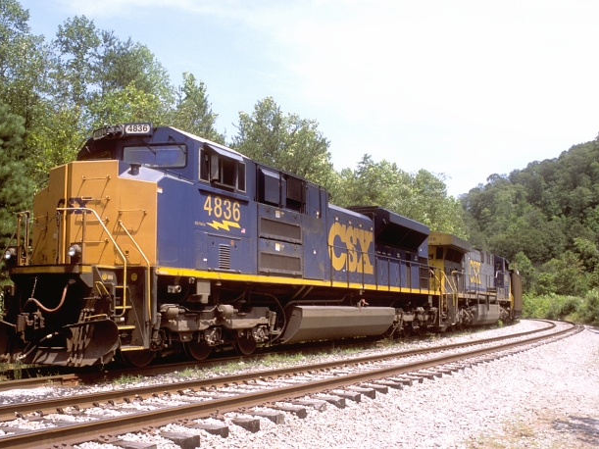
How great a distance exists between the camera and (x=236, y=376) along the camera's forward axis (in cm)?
791

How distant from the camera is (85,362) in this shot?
722 cm

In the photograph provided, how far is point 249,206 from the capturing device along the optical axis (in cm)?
1023

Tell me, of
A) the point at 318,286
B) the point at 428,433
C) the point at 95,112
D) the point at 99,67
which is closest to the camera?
the point at 428,433

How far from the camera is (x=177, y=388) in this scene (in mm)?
7013

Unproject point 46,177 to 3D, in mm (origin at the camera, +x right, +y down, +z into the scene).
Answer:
(-8013, -1475, 18550)

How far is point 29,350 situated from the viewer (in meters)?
7.64

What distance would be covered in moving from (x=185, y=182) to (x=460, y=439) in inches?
209

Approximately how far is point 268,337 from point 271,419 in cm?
543

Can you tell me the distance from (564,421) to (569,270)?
189 ft

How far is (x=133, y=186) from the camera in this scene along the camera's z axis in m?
8.27

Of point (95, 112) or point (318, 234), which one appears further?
point (95, 112)

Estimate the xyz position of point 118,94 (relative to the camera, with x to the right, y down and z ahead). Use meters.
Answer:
(-7.37, -5.28, 23.86)

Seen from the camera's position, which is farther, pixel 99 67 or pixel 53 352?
pixel 99 67

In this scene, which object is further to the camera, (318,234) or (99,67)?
(99,67)

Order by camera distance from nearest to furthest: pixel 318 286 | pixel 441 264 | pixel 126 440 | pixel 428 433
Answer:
pixel 126 440
pixel 428 433
pixel 318 286
pixel 441 264

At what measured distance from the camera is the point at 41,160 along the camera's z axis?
61.6 feet

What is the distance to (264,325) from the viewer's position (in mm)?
10840

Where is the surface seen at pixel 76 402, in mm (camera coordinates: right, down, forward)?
(-2291, 1832, 6034)

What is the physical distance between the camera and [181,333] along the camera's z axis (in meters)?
8.85

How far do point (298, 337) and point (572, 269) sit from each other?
179 feet

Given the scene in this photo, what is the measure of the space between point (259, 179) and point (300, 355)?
3603 mm

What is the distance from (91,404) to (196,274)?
9.78 ft
